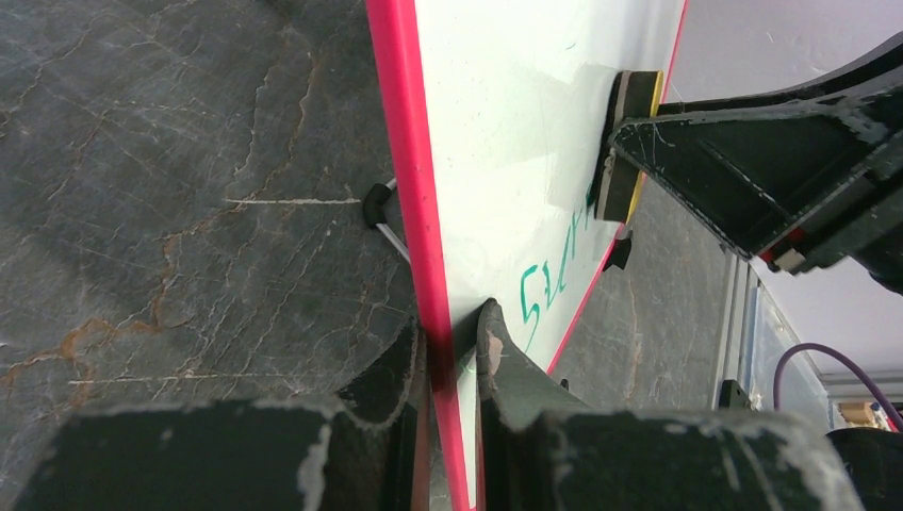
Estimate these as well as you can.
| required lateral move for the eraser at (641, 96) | Right |
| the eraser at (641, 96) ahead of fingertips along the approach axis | 10.6 centimetres |
